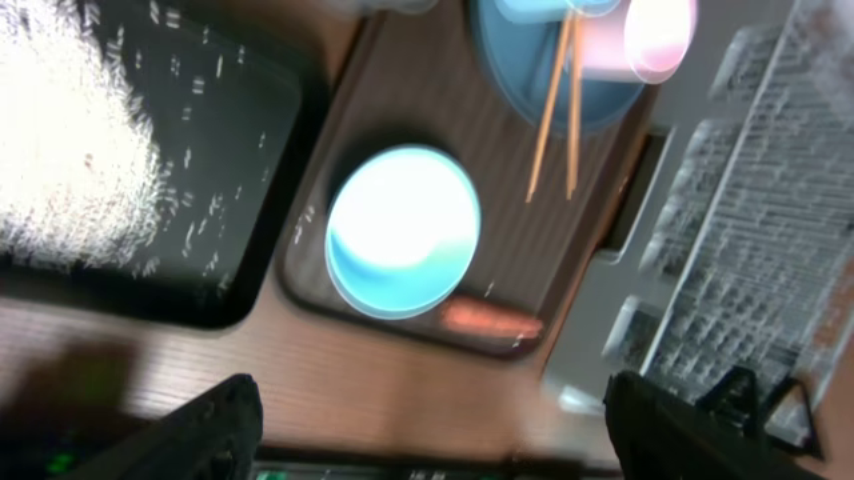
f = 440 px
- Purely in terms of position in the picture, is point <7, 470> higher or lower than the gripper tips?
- Lower.
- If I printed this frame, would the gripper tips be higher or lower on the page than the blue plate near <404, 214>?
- Lower.
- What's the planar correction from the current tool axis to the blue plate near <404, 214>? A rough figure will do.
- 2 cm left and 6 cm down.
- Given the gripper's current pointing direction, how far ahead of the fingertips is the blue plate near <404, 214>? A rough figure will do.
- Approximately 25 cm.
